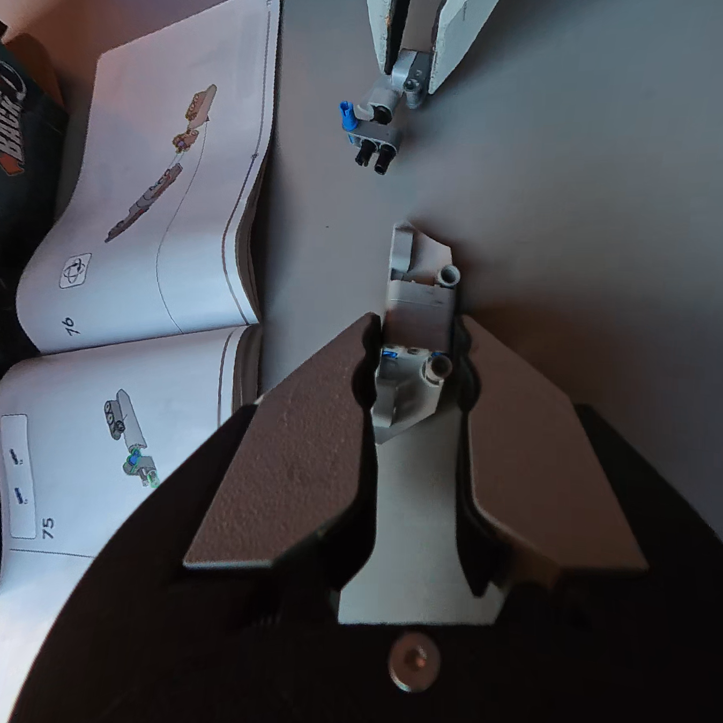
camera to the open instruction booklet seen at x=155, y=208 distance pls roughly 218 mm
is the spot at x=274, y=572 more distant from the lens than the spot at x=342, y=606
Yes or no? no
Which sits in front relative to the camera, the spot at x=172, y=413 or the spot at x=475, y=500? the spot at x=475, y=500
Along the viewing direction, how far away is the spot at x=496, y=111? roughly 165 mm
